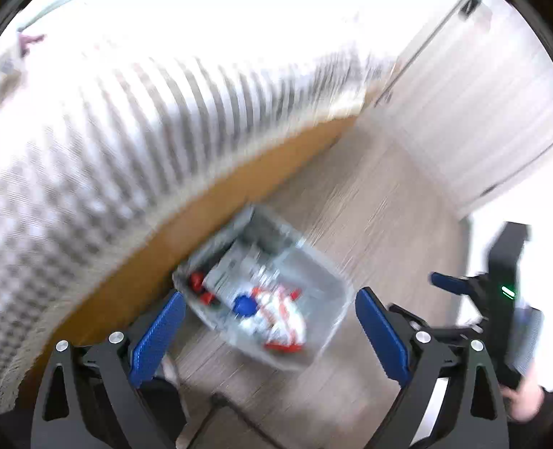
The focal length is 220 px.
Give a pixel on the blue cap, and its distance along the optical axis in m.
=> (245, 306), 0.486 meters
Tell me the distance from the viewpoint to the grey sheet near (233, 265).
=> 0.518 meters.
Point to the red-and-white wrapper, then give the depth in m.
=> (283, 319), 0.495 meters
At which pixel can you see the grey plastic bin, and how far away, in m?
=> (330, 280), 0.451 meters
